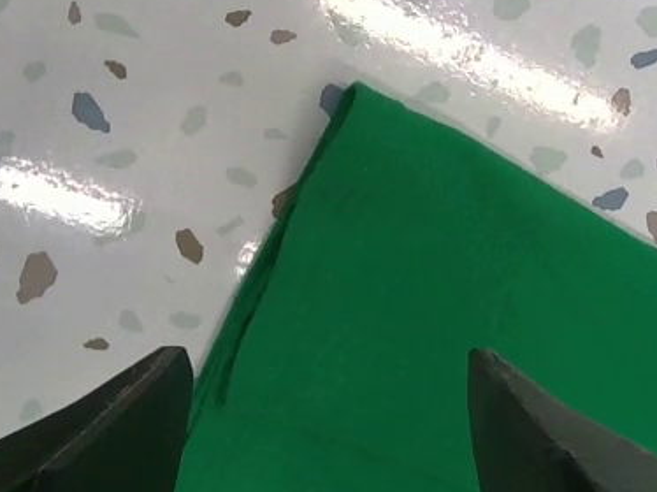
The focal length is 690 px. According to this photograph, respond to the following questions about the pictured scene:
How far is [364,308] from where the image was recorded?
0.269 meters

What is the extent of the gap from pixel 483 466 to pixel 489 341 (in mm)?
155

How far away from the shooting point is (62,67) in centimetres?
23.4

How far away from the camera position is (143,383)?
118mm

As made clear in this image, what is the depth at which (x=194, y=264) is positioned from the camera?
25.8 cm

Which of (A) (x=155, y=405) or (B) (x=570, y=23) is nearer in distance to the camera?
(A) (x=155, y=405)

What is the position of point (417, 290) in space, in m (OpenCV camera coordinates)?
(0.035, 0.018, 0.271)

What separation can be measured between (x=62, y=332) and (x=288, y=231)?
9.2 cm

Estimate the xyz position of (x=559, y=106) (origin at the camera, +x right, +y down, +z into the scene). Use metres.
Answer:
(0.090, -0.055, 0.263)

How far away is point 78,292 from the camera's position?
255 millimetres

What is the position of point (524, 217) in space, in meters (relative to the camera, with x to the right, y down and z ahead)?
(0.078, -0.012, 0.270)

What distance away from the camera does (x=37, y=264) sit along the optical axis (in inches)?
9.85

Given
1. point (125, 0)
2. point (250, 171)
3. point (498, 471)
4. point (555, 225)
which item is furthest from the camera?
point (555, 225)

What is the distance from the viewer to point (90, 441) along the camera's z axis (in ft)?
0.307

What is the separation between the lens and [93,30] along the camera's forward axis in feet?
0.763

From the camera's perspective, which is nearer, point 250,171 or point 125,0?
point 125,0

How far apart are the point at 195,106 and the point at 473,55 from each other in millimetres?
103

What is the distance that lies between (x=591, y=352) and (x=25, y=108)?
0.239 meters

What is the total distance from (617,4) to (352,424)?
0.643 feet

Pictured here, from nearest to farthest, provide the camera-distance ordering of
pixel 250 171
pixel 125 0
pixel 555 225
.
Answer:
1. pixel 125 0
2. pixel 250 171
3. pixel 555 225

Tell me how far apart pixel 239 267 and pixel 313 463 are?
90 mm

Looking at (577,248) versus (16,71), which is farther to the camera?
(577,248)

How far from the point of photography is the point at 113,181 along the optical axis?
246 millimetres
